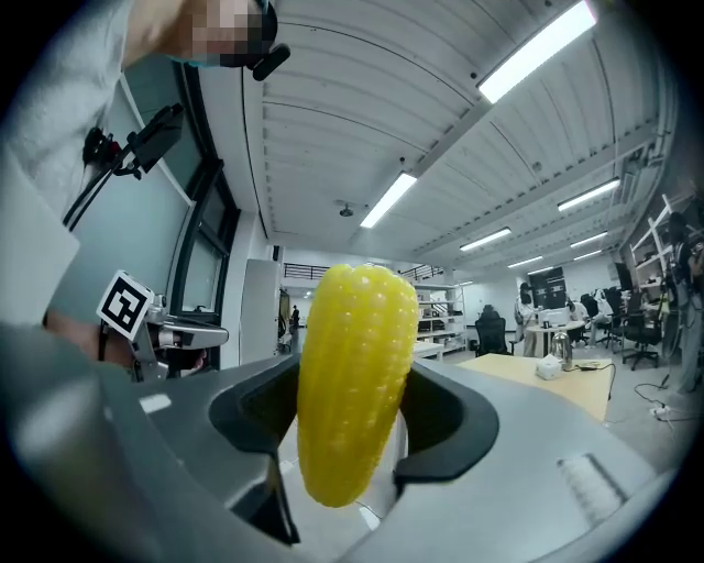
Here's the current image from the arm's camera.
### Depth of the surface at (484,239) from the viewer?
About 2.800 m.

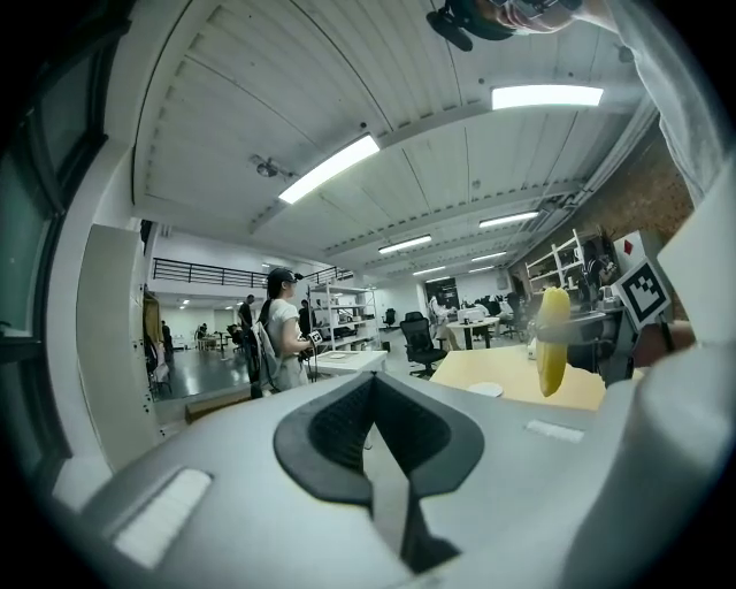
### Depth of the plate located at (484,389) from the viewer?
About 0.620 m.

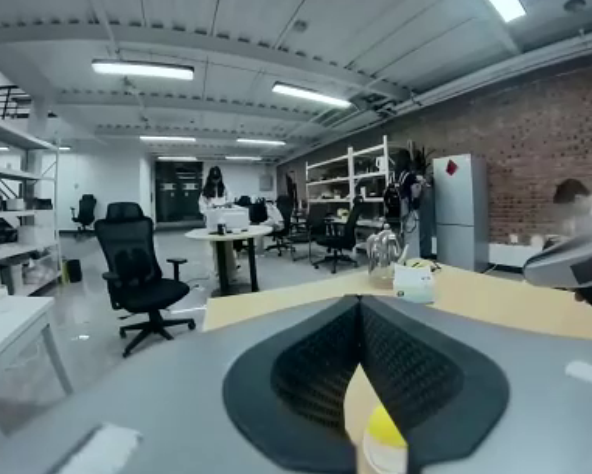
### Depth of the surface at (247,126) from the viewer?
About 4.984 m.

